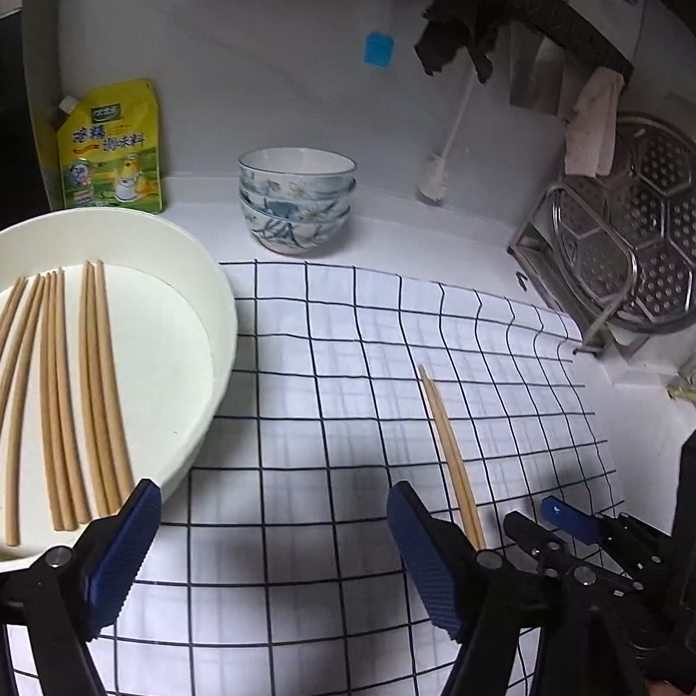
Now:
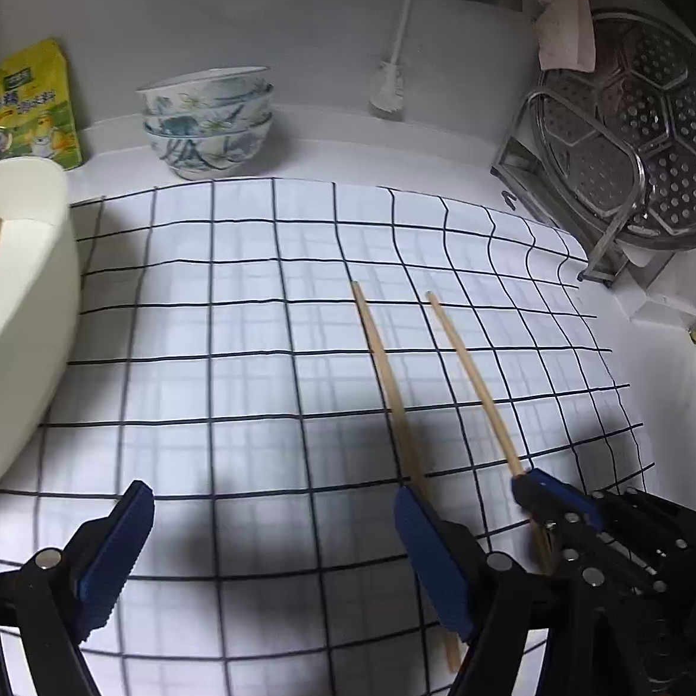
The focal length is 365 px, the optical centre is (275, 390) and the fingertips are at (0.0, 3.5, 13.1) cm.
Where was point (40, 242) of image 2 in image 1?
[157, 297]
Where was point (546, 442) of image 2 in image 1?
[541, 485]
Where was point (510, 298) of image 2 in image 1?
[520, 374]
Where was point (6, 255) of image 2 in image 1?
[118, 301]
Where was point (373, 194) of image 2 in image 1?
[428, 289]
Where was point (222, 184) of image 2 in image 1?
[313, 268]
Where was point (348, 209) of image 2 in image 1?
[409, 300]
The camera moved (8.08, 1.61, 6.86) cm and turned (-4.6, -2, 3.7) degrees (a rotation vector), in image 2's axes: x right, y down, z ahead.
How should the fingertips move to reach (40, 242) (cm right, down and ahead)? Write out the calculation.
Same point in image 1: (157, 297)
Lens distortion: too large to triangulate
Estimated depth ~ 21.2 cm
Right of the camera ~ -17.3 cm
Down from the camera ~ -10.9 cm
Offset = (right, down, depth) - fingertips = (-17.3, -10.9, 21.2) - (0.0, 3.5, 13.1) = (-17.3, -14.4, 8.1) cm
Between the fingers? no
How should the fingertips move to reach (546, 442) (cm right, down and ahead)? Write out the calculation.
Same point in image 1: (541, 485)
Lens distortion: too large to triangulate
Estimated depth ~ 18.9 cm
Right of the camera ~ 17.8 cm
Down from the camera ~ 3.4 cm
Offset = (right, down, depth) - fingertips = (17.8, 3.4, 18.9) - (0.0, 3.5, 13.1) = (17.8, -0.1, 5.8) cm
Between the fingers? no
